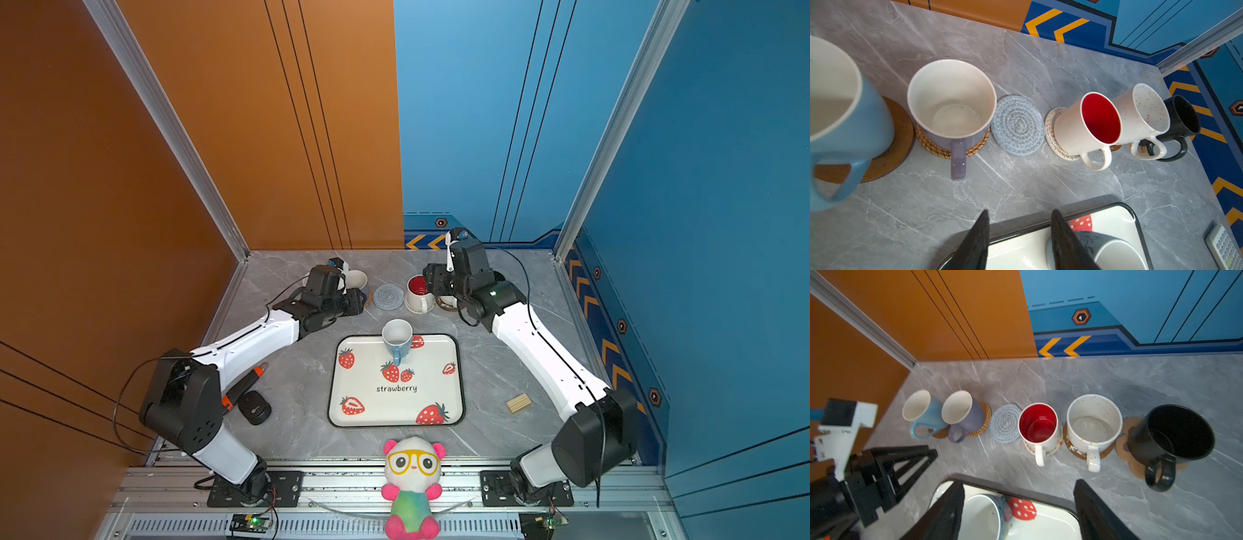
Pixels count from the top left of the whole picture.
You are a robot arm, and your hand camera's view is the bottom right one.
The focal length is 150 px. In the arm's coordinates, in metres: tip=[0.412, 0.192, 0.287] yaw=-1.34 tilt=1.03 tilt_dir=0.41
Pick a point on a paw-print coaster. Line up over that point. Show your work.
Paw-print coaster: pixel (1123, 444)
Spot straight below the gripper: (1055, 494)
Offset right in the picture ≈ 0.154 m
Offset up in the picture ≈ 0.086 m
Picture right, in the arm's axes = (cos(yaw), sin(yaw)) = (cos(-1.34), sin(-1.34)) = (0.229, -0.973)
Picture up, in the arm's axes = (-sin(yaw), cos(yaw)) = (0.973, 0.229)
Move = offset right · picture right + offset up · picture up = 0.154 · (0.229, -0.973) + 0.086 · (0.973, 0.229) = (0.119, -0.130) m
Target = tip + move = (0.412, 0.192) + (0.119, -0.130) = (0.531, 0.062) m
Length of the move = √(0.119² + (-0.130)²) = 0.176 m
Lined up before moving (within 0.02 m)? 0.176 ≥ 0.02, so no
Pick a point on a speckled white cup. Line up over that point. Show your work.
Speckled white cup: pixel (1093, 419)
Spot straight below the gripper: (1055, 494)
Offset right in the picture ≈ 0.105 m
Offset up in the picture ≈ 0.138 m
Picture right, in the arm's axes = (cos(yaw), sin(yaw)) = (cos(-1.34), sin(-1.34)) = (0.229, -0.973)
Picture up, in the arm's axes = (-sin(yaw), cos(yaw)) = (0.973, 0.229)
Move = offset right · picture right + offset up · picture up = 0.105 · (0.229, -0.973) + 0.138 · (0.973, 0.229) = (0.158, -0.071) m
Target = tip + move = (0.412, 0.192) + (0.158, -0.071) = (0.570, 0.121) m
Length of the move = √(0.158² + (-0.071)²) = 0.173 m
Lined up before moving (within 0.02 m)? 0.173 ≥ 0.02, so no
